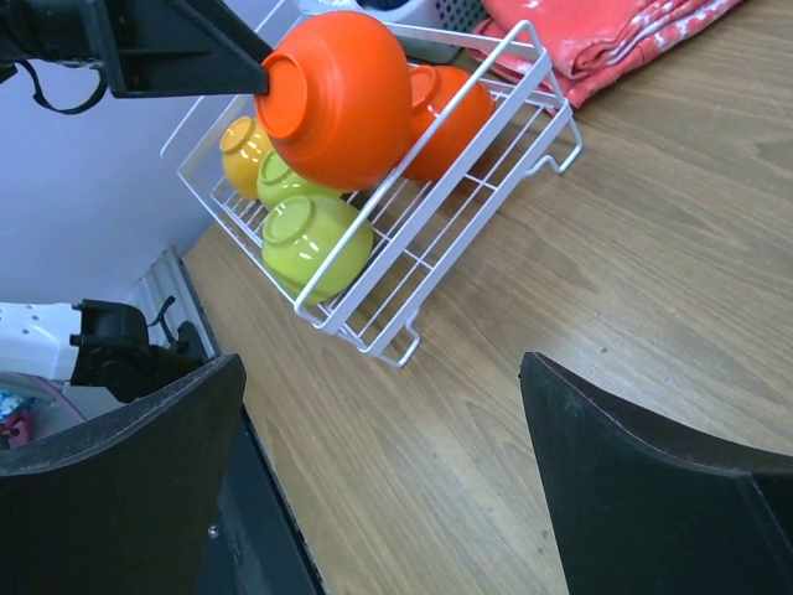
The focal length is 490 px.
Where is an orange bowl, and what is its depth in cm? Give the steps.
Position in the image: (335, 112)
Edge pixels: (255, 101), (410, 101)
Apparent size = 410 - 255 = 155 px
True size ≈ 9.4 cm
Distance from the camera = focal length × true size / apparent size = 490 × 9.4 / 155 = 29.7 cm
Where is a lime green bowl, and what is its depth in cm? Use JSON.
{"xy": [301, 229], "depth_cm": 41.9}
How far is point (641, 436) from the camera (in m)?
0.08
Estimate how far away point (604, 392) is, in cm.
10.6
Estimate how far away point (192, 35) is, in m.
0.27
